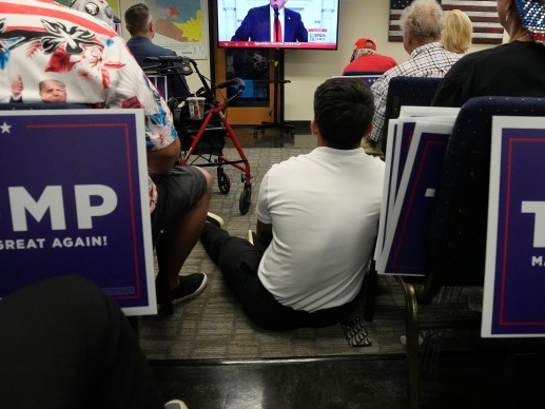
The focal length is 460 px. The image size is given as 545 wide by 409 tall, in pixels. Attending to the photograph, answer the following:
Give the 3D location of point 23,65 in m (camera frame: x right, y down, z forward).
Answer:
(-0.55, -0.31, 1.05)

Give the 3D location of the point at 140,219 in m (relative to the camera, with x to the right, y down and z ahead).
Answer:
(-0.27, 0.03, 0.97)

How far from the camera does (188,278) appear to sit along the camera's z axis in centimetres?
192

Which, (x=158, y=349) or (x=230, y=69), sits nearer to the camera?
(x=158, y=349)

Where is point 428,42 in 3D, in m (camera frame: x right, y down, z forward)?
(0.90, -0.94, 2.55)

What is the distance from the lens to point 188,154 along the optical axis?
9.83 feet

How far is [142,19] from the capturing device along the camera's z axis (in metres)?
3.33

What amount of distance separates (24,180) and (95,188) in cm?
13

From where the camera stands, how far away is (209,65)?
613cm

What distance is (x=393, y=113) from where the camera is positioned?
6.86 ft

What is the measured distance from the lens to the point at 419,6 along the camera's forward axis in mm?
2493

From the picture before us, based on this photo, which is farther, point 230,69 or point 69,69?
point 230,69

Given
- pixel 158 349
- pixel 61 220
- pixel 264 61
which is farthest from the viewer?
pixel 264 61

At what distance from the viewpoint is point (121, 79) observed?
113 centimetres

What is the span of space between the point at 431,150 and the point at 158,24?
5.74 metres

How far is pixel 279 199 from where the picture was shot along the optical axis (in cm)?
145

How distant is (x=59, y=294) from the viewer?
2.15 ft

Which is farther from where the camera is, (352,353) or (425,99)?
(425,99)

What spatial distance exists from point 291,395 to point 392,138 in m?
0.77

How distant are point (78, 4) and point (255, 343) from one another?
106 inches

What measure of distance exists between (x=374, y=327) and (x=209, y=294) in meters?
0.68

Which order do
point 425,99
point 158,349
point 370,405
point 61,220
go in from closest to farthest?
point 61,220
point 370,405
point 158,349
point 425,99

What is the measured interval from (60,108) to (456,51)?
8.12ft
